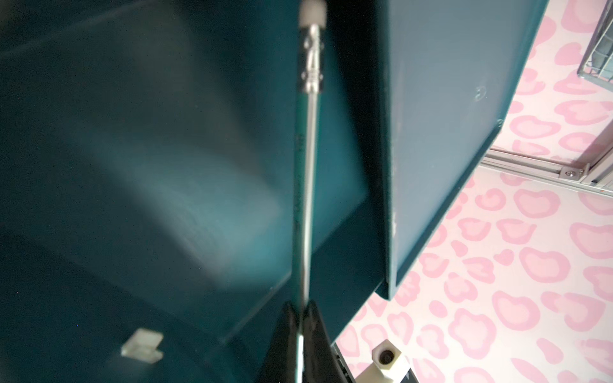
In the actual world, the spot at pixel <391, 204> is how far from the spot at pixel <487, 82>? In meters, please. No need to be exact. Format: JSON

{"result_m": 0.10}

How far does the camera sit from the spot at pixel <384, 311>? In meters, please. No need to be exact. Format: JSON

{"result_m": 0.58}

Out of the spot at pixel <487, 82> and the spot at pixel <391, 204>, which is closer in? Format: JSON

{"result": "spot at pixel <391, 204>"}

